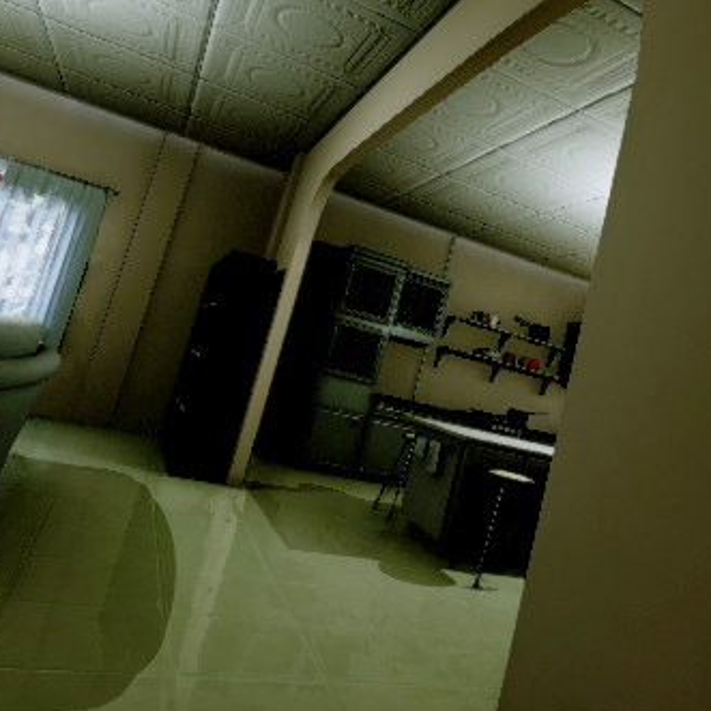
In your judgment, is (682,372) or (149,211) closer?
(682,372)

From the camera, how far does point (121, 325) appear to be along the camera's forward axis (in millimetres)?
6866

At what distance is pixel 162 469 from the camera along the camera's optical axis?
217 inches

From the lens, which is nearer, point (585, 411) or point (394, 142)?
point (585, 411)

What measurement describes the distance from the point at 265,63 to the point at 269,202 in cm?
275

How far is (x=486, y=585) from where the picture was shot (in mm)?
4082

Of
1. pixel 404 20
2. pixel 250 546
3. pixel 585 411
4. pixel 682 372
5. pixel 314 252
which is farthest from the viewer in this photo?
pixel 314 252

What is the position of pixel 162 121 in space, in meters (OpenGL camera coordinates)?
(-1.70, 2.17, -6.53)

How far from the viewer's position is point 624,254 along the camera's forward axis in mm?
1426

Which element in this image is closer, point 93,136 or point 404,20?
point 404,20

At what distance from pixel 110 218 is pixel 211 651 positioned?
5.17 meters

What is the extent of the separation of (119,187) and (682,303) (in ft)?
21.1

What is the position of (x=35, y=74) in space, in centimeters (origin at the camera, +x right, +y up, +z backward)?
(-263, 241, -622)

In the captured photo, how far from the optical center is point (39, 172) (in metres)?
6.62

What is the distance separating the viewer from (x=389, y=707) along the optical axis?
2346 millimetres

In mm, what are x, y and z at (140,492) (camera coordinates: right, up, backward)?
(-1250, -809, -4625)

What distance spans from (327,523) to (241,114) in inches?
128

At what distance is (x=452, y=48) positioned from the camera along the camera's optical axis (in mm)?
2986

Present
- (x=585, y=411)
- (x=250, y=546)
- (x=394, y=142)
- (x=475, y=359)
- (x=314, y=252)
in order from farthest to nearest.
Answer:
(x=475, y=359) → (x=314, y=252) → (x=394, y=142) → (x=250, y=546) → (x=585, y=411)

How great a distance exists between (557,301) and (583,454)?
7.13 meters

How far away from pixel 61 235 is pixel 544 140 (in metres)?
4.51

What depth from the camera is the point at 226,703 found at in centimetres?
220

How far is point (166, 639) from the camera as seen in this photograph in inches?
101
